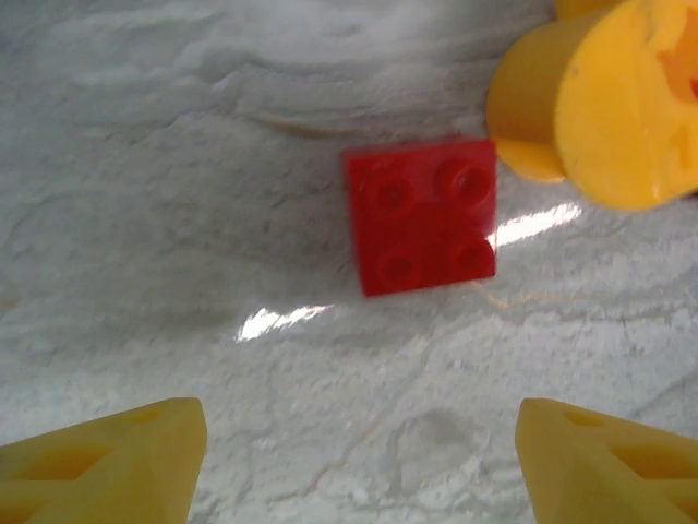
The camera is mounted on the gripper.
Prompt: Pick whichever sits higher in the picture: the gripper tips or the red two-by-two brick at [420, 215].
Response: the red two-by-two brick at [420, 215]

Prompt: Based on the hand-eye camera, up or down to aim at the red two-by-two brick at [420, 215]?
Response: up

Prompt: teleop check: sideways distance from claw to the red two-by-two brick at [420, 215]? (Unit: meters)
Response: right: 0.013 m

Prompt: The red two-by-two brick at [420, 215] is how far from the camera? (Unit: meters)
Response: roughly 0.092 m

